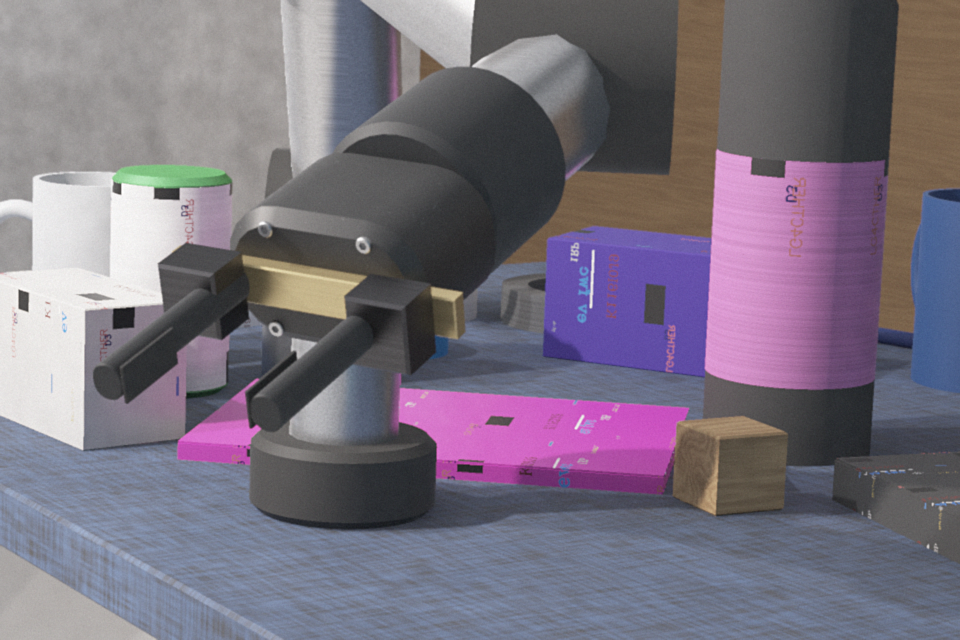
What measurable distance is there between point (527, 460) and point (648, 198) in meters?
3.969

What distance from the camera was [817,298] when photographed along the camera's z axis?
51.06 inches

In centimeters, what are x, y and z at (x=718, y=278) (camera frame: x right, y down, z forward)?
(12.2, -2.1, 132.4)

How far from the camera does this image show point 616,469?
49.19 inches

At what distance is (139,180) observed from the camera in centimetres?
139.6

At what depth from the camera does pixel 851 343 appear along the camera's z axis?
1309 millimetres

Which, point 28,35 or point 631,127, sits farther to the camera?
point 28,35

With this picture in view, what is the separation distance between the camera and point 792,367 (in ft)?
4.275

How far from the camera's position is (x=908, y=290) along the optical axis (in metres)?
4.716

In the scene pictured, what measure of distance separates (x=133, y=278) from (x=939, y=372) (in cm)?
47.7

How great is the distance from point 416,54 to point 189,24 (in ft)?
2.002

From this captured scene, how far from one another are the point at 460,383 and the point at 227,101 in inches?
156.06

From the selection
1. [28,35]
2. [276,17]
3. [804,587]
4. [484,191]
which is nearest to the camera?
[484,191]

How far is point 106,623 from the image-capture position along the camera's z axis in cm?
402.5

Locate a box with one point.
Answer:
(628,299)

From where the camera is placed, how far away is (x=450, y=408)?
1.375 meters

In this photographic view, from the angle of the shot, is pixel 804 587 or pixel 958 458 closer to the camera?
pixel 804 587

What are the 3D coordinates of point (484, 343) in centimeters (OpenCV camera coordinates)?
(0.3, 1.5, 161.6)
